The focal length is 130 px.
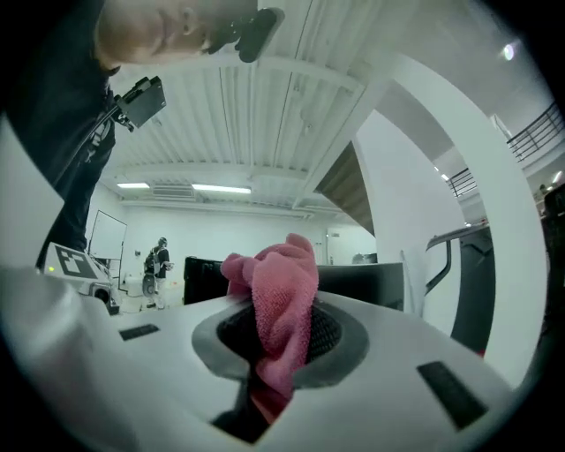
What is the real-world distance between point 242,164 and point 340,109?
5.929 ft

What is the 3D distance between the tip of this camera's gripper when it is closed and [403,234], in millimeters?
1507

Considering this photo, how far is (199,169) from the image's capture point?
2185 mm

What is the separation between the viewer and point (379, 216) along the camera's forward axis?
103.5cm

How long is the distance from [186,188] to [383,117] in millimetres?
4583

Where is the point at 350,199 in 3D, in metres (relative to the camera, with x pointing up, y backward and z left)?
(0.461, -2.486, -1.417)

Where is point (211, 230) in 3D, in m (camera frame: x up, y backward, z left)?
(-0.246, -3.394, 1.892)

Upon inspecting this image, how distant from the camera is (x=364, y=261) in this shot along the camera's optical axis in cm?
210.5

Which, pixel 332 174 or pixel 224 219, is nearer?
pixel 332 174

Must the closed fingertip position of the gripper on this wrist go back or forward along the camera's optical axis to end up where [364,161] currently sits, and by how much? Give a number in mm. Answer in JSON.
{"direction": "forward", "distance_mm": 1101}

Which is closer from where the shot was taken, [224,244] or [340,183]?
[340,183]

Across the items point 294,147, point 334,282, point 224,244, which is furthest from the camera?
point 224,244

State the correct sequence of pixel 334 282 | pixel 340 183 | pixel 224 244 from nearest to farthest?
pixel 334 282 < pixel 340 183 < pixel 224 244

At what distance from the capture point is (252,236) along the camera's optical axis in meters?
3.55

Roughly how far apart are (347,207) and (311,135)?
1.66m

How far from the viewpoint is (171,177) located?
2.49m

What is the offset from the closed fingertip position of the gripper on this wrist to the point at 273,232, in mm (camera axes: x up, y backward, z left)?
(-245, -3560, 201)

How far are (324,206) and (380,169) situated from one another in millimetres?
2191

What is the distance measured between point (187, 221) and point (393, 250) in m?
4.34

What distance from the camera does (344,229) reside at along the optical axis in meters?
4.03

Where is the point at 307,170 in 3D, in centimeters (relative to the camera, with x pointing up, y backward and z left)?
(98.9, -245.5, -52.1)

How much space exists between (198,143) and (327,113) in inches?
77.90

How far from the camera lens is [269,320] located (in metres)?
0.07

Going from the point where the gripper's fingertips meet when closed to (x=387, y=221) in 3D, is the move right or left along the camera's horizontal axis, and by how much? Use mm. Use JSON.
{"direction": "right", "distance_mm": 974}

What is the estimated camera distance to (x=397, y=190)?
117.2 centimetres

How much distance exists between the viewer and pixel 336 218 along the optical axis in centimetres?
408.6

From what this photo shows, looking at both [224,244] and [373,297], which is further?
[224,244]
